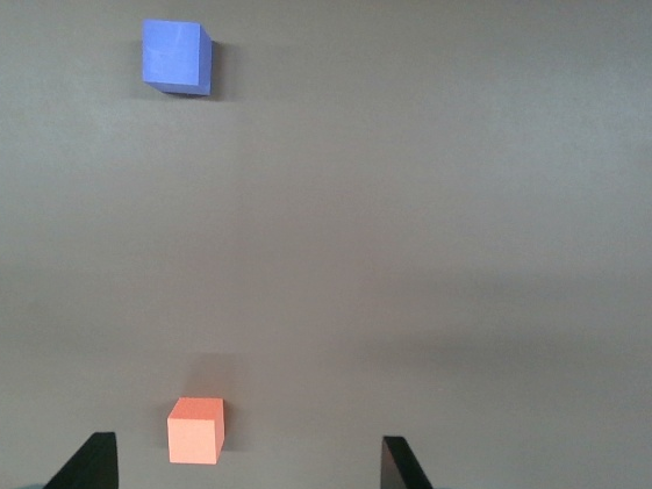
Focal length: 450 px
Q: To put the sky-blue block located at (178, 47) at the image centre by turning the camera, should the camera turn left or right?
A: left
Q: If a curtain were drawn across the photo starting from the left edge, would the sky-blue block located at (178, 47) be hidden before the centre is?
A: yes
